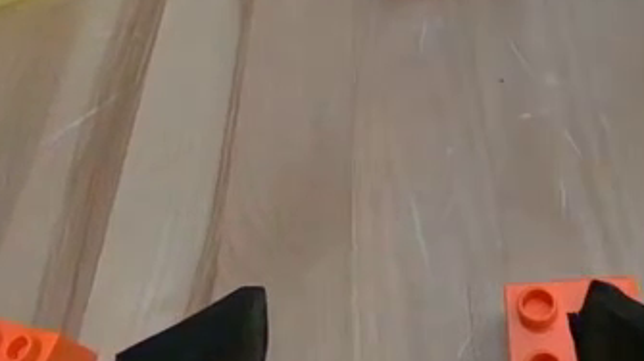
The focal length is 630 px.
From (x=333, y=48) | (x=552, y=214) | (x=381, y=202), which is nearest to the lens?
(x=552, y=214)

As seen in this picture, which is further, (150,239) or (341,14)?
(341,14)

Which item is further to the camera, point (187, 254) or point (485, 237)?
point (187, 254)

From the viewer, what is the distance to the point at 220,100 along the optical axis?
255 millimetres

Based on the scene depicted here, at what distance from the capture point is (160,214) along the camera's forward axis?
0.755ft

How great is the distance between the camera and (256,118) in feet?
0.797

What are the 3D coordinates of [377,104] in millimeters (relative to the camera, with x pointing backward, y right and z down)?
(-228, 21, -28)

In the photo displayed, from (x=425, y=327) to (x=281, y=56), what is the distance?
5.28 inches

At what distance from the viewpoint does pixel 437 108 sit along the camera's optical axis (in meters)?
0.218

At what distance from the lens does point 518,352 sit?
143 mm

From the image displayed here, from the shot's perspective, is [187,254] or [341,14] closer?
[187,254]

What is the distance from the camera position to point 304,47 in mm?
258

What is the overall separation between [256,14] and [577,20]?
13.6cm

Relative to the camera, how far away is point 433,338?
17.1 centimetres

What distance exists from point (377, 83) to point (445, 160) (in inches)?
1.83

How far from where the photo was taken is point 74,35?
315 mm

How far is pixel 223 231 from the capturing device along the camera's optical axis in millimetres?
216

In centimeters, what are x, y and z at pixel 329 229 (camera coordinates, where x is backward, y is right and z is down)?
(-20.3, 0.3, 1.6)

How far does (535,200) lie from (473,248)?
0.024 meters

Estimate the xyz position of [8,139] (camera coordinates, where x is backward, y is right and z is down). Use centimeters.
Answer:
(-28.4, -13.7, -1.8)

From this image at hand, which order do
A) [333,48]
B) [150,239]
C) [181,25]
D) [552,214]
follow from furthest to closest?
[181,25]
[333,48]
[150,239]
[552,214]

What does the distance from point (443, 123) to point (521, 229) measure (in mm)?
50

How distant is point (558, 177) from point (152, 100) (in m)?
0.168
